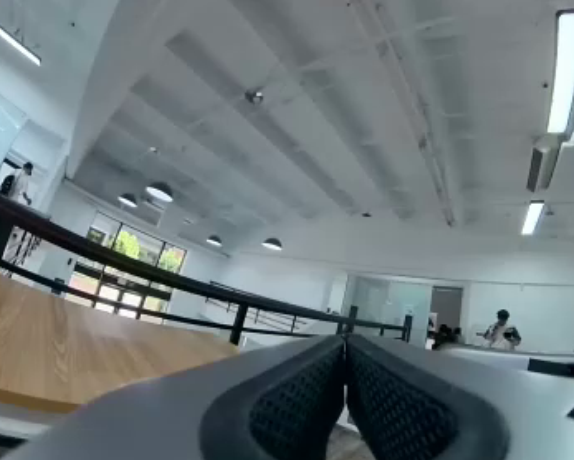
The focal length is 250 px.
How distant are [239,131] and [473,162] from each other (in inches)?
171.15

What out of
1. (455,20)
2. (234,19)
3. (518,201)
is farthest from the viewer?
(518,201)

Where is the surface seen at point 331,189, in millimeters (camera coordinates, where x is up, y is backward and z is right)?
(957, -5751, 1031)

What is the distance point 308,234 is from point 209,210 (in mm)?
3360

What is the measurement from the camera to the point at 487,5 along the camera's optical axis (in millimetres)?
1279

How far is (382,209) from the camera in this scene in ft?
19.887

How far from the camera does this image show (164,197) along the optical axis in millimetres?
4705

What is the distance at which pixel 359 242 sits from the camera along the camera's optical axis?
6447 mm

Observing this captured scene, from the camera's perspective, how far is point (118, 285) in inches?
283.54

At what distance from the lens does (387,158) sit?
4077 millimetres

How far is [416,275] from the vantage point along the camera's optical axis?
5368 millimetres

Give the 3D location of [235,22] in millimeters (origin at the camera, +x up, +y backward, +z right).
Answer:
(2527, -2578, -756)

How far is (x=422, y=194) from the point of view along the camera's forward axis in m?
4.739

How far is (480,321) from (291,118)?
221.91 inches

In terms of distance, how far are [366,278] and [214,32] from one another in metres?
6.497

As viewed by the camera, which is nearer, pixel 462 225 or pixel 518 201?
pixel 518 201

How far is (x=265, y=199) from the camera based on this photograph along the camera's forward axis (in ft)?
22.966

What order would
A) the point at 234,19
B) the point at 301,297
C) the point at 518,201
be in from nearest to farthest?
the point at 234,19, the point at 518,201, the point at 301,297

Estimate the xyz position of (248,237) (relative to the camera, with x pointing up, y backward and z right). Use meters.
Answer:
(-0.249, -8.457, -1.268)

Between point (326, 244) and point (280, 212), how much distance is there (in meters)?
1.708

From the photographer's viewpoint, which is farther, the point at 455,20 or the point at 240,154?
the point at 240,154

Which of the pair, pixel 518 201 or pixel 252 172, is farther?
pixel 252 172

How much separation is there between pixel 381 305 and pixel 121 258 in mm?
6392
